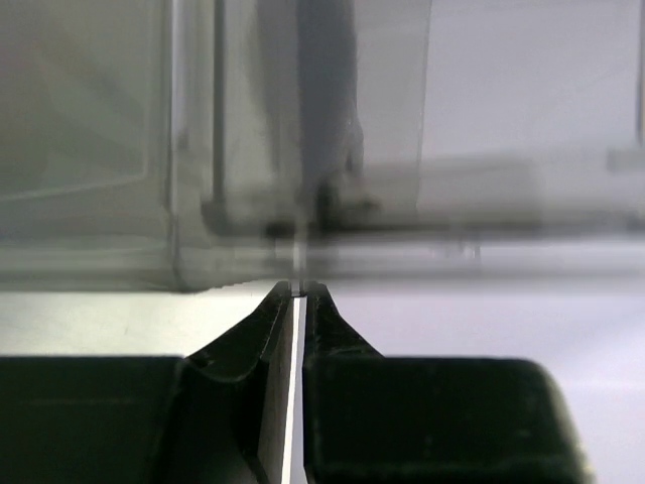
- What's the distance to pixel (x=42, y=201) from the camera position? Report lengths in mm. Use a full sentence.
- The range from the camera to pixel (x=42, y=201) is 148 millimeters.
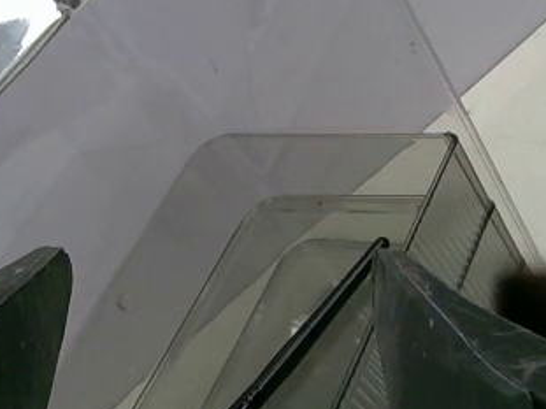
- What's the distance to pixel (x=229, y=164) from the camera position? Report lengths in mm. Use a full sentence.
- The range from the camera to pixel (x=229, y=164) is 440 millimeters.
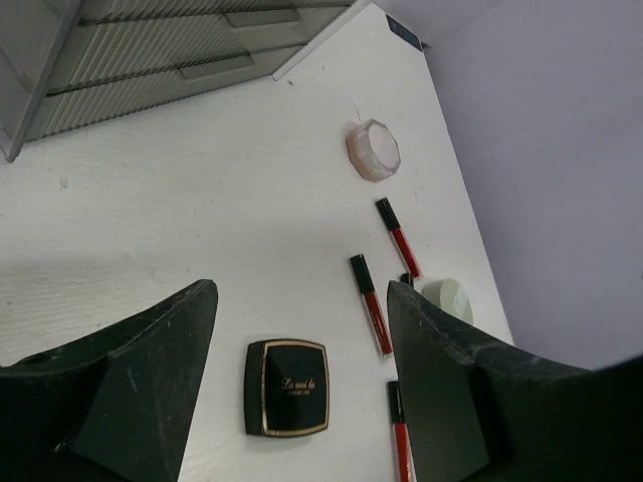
- What's the distance to pixel (x=116, y=90) from the camera position? Report lengths in mm. Use a full sentence.
- The range from the camera to pixel (x=116, y=90) is 217 millimeters.
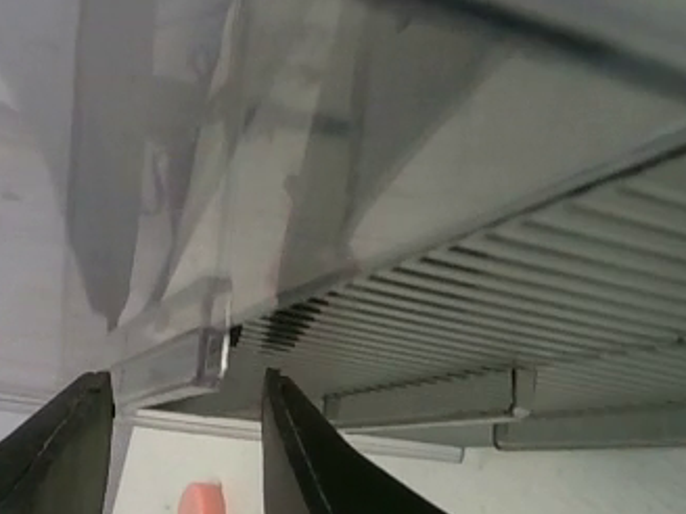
- What's the distance to pixel (x=603, y=477) from the camera position? Report lengths in mm. Use a full sentence.
- The range from the camera to pixel (x=603, y=477) is 262 millimeters.
